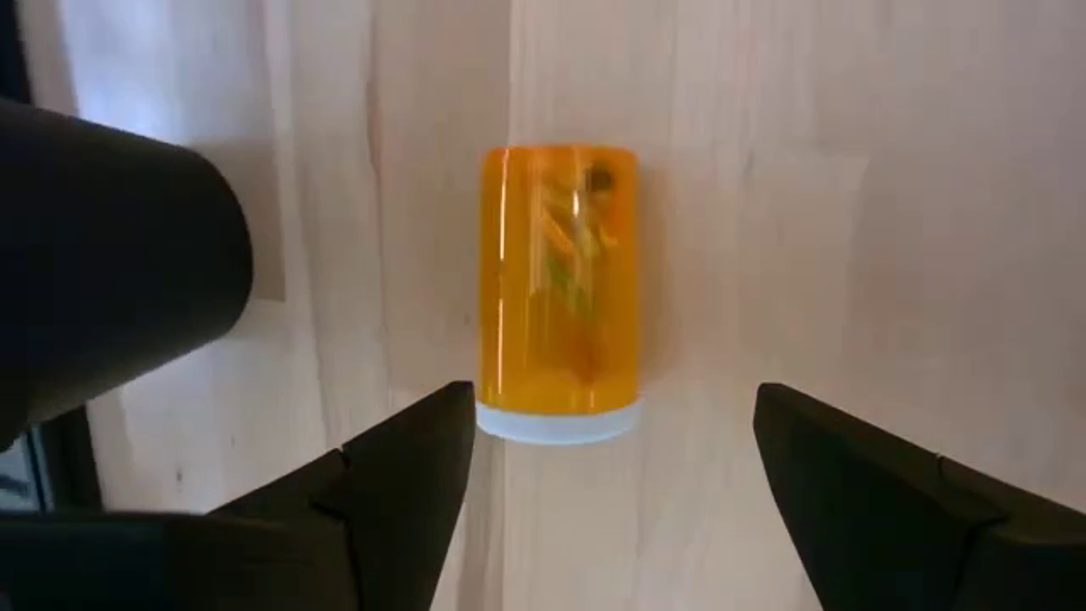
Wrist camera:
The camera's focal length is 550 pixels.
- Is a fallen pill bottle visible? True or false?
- true
